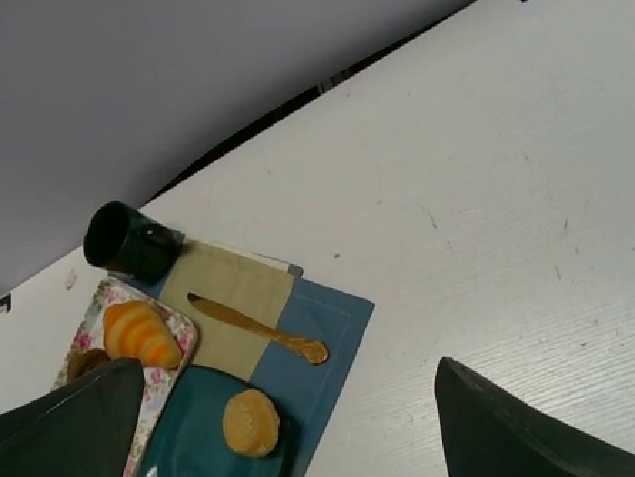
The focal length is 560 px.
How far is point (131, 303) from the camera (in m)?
0.721
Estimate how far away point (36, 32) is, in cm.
57.3
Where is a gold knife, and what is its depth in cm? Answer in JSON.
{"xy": [261, 330], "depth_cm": 64.3}
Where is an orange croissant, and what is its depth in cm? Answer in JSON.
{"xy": [144, 334], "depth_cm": 68.8}
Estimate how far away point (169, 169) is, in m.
0.794
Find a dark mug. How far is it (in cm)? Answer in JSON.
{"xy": [129, 242], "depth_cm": 68.9}
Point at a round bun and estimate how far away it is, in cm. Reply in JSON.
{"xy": [251, 423], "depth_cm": 55.6}
